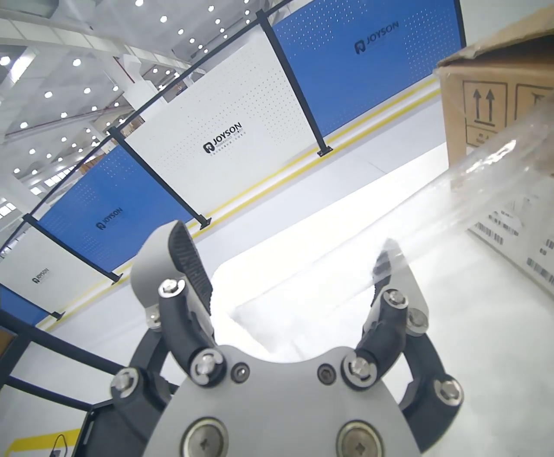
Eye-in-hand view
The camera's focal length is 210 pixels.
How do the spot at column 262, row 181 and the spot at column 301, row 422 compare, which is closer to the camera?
spot at column 301, row 422
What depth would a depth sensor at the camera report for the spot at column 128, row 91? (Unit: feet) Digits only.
12.5
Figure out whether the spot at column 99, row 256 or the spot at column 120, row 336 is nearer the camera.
spot at column 120, row 336
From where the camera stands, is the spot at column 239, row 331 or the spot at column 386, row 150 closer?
spot at column 239, row 331
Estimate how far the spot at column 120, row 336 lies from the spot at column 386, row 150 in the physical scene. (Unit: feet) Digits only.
8.0
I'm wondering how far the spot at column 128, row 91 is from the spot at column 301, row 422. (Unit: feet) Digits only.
18.2
